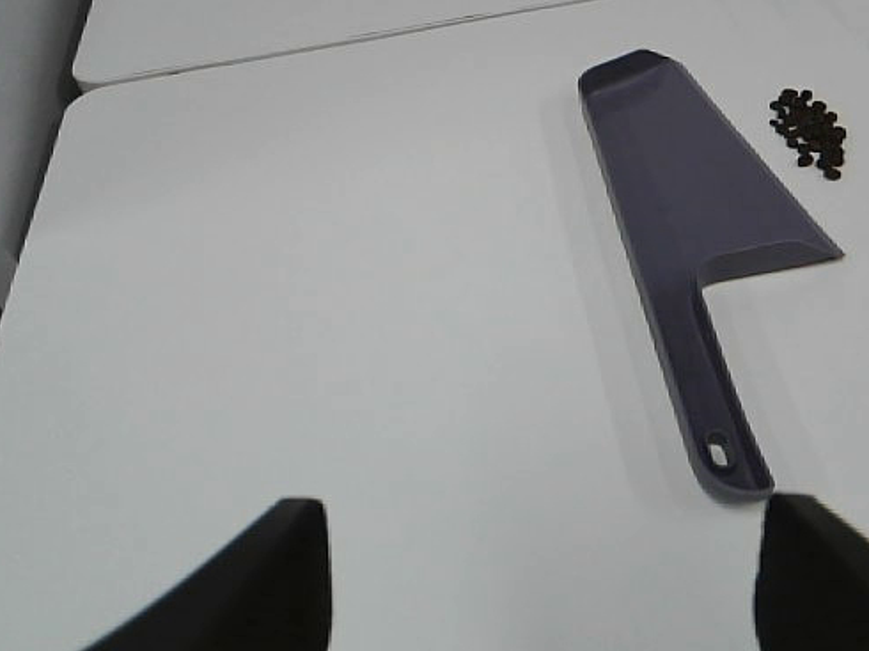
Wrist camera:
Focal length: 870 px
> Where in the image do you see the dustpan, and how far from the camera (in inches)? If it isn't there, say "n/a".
(x=696, y=236), 20.3 inches
